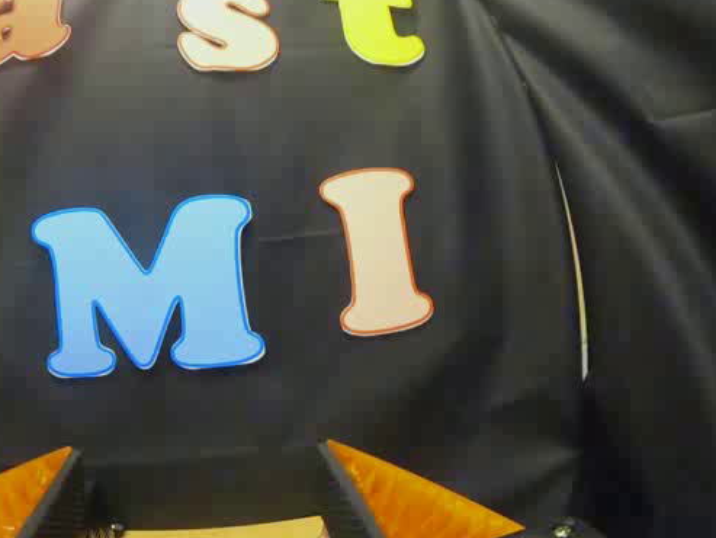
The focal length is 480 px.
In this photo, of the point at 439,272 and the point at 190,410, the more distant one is the point at 439,272.
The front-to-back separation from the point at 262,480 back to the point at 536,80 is 15 cm.
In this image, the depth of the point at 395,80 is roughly 82 cm.
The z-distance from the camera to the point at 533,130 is 87 cm.
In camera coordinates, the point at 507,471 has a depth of 84 cm.
